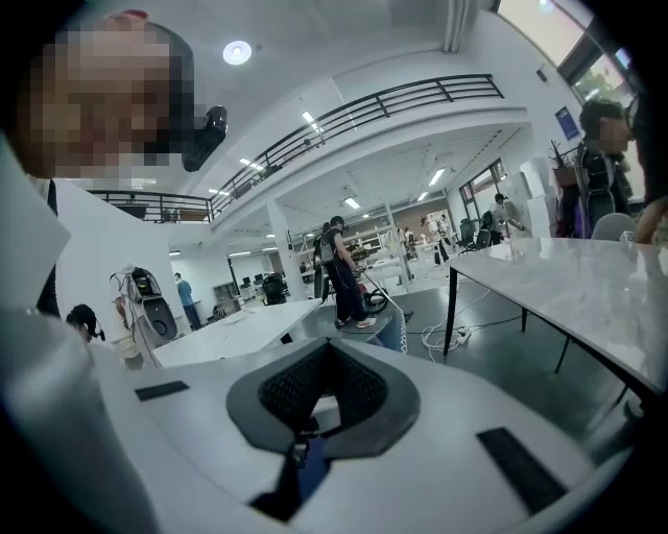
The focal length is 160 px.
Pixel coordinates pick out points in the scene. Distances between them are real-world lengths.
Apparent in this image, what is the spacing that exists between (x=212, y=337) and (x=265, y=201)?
3077 millimetres

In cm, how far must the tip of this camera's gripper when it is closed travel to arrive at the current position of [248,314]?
97.9

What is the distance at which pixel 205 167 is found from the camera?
3.868 metres

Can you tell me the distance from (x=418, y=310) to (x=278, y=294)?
3.492 m

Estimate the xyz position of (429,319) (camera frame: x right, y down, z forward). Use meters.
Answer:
(1.041, 0.603, 1.495)

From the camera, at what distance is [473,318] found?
45.96 inches

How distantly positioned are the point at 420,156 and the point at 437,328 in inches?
142.15

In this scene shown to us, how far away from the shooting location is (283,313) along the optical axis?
755 millimetres

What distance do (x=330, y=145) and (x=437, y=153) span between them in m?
2.471

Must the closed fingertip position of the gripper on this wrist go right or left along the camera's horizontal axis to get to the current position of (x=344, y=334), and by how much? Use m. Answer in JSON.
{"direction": "right", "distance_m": 0.156}

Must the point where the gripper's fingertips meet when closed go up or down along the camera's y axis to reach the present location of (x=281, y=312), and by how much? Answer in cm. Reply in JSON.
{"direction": "down", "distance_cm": 19.9}

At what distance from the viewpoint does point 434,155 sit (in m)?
2.803

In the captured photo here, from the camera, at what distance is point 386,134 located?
6.665ft

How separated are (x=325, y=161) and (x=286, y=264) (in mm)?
2085

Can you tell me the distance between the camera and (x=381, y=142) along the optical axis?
209.8 centimetres

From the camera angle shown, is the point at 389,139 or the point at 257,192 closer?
the point at 389,139

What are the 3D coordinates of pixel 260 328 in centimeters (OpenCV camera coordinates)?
(-30.7, 27.3, 61.0)

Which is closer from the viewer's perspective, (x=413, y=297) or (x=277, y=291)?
(x=413, y=297)

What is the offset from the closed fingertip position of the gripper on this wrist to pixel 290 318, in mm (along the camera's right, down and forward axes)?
(-174, 183, 541)

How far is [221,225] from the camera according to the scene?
12.160 feet

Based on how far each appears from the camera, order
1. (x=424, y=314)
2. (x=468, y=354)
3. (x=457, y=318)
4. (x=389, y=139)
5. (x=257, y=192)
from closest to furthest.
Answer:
(x=468, y=354) → (x=457, y=318) → (x=424, y=314) → (x=389, y=139) → (x=257, y=192)

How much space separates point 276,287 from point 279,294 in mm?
219

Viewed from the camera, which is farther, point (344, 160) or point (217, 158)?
point (217, 158)

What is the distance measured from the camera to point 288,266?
10.271 ft

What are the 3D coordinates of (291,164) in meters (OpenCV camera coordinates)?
(-0.760, -1.849, 2.603)

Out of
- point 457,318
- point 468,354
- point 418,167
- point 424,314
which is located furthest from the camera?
point 418,167

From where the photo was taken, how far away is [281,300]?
13.338 ft
